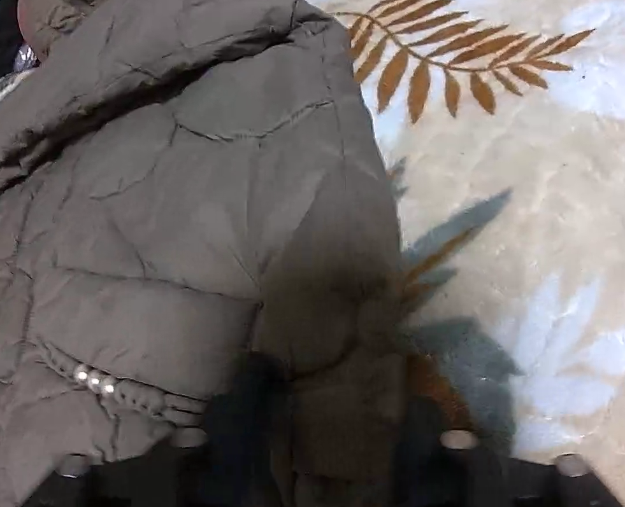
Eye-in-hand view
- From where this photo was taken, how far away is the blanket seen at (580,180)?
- Approximately 0.128 m.
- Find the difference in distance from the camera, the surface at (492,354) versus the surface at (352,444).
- Approximately 0.023 m.
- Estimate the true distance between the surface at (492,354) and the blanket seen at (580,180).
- Approximately 0.080 m.
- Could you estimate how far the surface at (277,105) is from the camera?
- Approximately 0.164 m.
